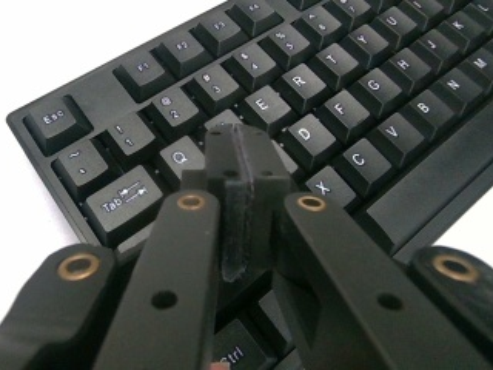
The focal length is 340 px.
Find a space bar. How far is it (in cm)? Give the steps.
Position in the image: (398, 213)
Edge pixels: (444, 142), (474, 177)
Size in the image = sqrt((474 - 444)^2 + (177 - 142)^2) = 46 px
Actual size ≈ 1.6 cm
Depth = focal length * actual size / size in the image = 340 * 1.6 / 46 = 11.8 cm
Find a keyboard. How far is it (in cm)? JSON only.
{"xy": [382, 87], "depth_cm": 13.0}
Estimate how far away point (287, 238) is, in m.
0.08
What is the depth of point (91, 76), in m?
0.13
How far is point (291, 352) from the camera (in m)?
0.10
